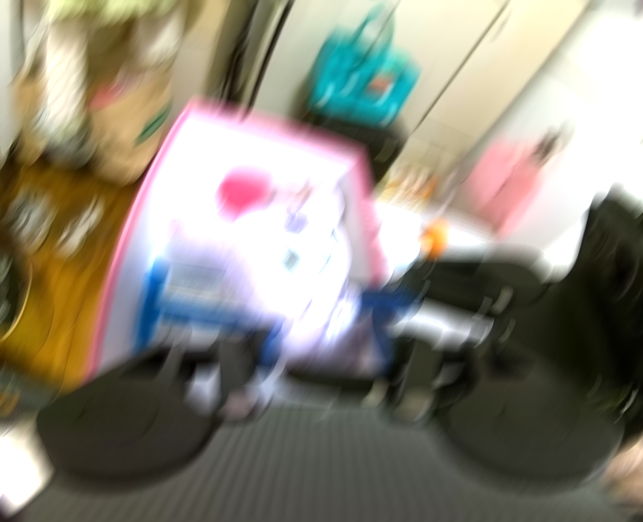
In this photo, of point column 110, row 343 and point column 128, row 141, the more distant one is point column 128, row 141.
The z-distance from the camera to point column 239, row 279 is 136 millimetres.
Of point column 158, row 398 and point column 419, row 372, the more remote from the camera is point column 419, row 372.
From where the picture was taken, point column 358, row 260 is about 288 millimetres away.
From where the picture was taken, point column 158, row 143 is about 896 millimetres away.
